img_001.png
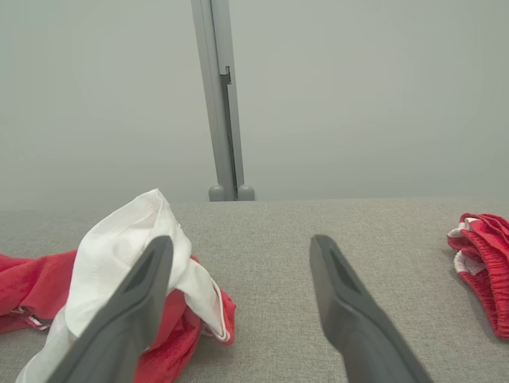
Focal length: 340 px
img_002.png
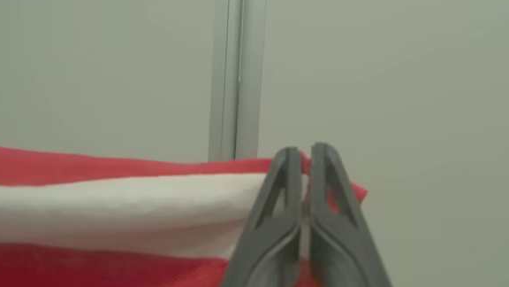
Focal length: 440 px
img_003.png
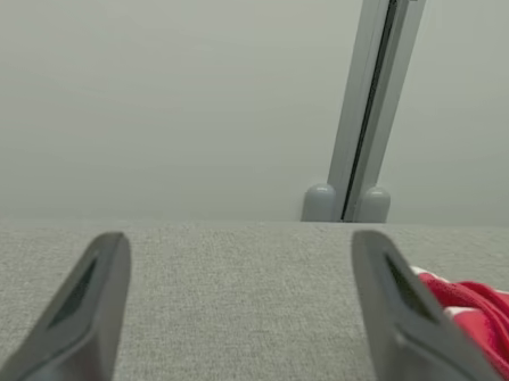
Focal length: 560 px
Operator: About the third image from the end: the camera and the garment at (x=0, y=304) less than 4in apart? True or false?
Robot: False
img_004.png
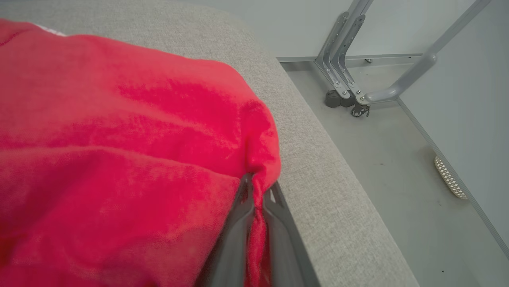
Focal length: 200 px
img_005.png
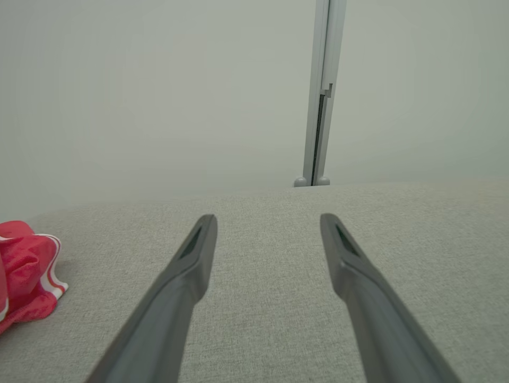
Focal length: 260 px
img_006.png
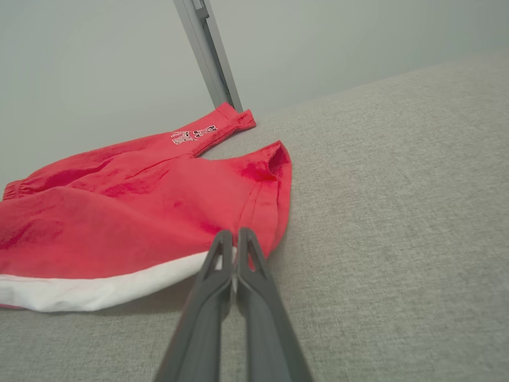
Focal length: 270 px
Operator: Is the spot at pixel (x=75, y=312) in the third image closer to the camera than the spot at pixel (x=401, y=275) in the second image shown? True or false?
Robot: True
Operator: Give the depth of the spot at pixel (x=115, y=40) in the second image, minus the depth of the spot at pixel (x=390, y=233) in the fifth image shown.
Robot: 13.8in
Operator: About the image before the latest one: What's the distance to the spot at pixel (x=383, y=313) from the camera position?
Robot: 2.3in
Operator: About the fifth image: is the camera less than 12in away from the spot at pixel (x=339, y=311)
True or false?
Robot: True
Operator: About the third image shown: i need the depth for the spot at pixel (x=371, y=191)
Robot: 28.8in
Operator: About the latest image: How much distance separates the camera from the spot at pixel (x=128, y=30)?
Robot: 23.0in
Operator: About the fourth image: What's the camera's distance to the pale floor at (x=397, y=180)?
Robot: 23.5in
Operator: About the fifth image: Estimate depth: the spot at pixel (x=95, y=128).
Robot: 27.1in
